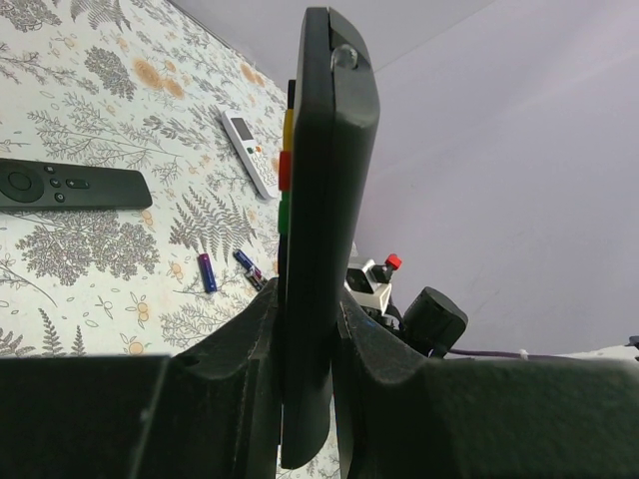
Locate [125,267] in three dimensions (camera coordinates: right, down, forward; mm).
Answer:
(-160, 21, 335)

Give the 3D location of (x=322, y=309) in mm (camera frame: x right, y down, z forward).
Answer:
(2, 14, 81)

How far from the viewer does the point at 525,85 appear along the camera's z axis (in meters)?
0.77

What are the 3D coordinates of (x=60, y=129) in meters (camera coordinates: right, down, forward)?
(-0.217, -0.098, 0.334)

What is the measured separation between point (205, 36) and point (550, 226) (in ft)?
2.29

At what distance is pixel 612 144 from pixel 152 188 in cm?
76.6

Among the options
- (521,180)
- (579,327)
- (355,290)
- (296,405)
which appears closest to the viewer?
(296,405)

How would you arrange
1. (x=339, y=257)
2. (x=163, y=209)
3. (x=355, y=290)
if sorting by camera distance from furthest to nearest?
(x=355, y=290) > (x=163, y=209) > (x=339, y=257)

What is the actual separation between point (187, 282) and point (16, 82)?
22.0 cm

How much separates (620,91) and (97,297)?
0.88m

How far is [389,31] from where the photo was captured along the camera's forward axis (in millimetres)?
824

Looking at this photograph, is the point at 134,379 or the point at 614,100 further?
the point at 614,100

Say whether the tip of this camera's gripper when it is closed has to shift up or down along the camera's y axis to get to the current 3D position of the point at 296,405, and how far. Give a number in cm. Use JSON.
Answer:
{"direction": "down", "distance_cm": 2.3}

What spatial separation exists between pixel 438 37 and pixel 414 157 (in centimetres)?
27.7

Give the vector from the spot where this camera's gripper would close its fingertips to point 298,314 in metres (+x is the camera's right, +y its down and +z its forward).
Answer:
(-0.002, -0.003, -0.067)

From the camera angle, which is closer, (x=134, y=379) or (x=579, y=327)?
(x=134, y=379)

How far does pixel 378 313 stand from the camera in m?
0.45

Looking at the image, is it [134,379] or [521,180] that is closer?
[134,379]

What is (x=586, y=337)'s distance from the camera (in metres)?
0.68

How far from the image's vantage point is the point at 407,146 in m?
0.88

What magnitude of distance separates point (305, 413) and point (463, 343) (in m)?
0.76

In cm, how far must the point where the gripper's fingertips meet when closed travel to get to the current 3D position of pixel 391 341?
6.4

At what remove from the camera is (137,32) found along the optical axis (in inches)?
18.97

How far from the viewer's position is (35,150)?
30.6 centimetres

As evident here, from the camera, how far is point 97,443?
0.03 metres

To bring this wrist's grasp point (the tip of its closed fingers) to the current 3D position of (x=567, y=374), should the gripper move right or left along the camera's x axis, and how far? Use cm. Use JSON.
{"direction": "right", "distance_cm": 2.3}

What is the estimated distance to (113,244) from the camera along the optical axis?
1.096 feet
